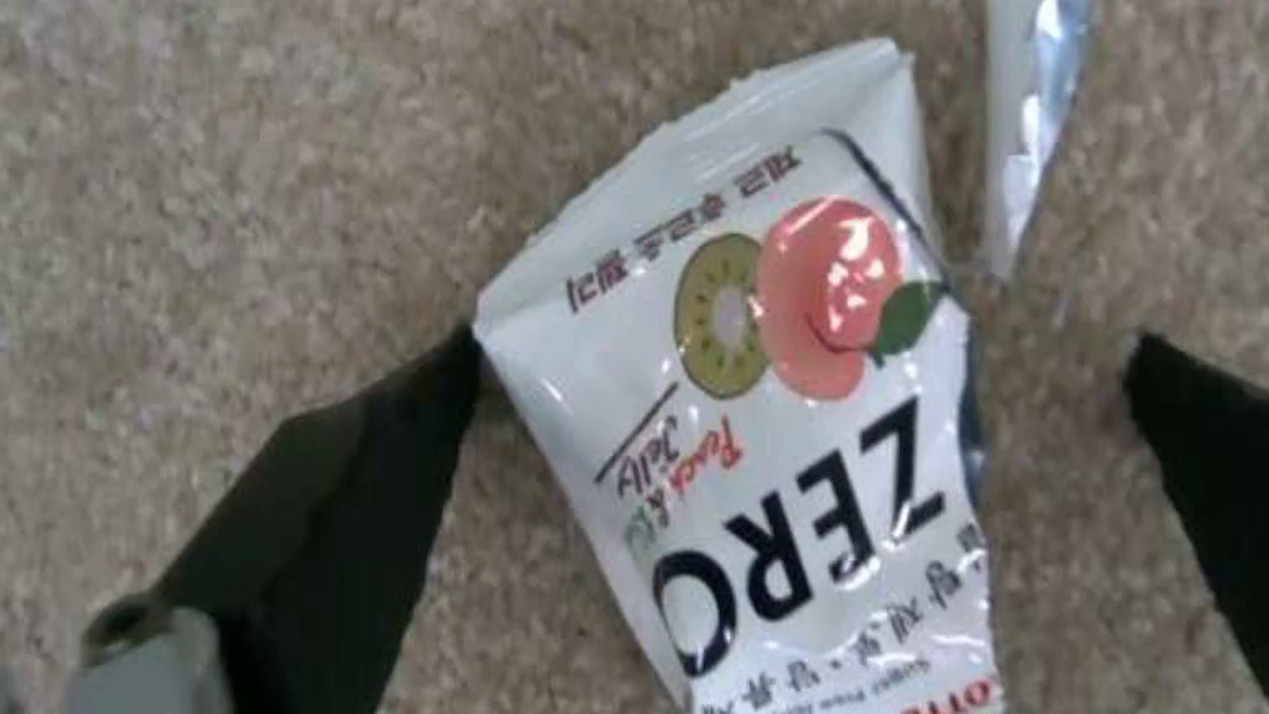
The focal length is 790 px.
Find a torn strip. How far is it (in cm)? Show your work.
Location: (1041, 36)
Edge pixels: (987, 38), (1086, 49)
Span in the image = √((1086 − 987)² + (49 − 38)²) = 100 px
Physical span ≈ 1.3 cm
Distance from the camera = focal length × physical span / span in the image = 790 × 1.3 / 100 = 10.3 cm
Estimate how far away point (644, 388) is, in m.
0.106
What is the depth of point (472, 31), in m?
0.124
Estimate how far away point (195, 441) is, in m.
0.127
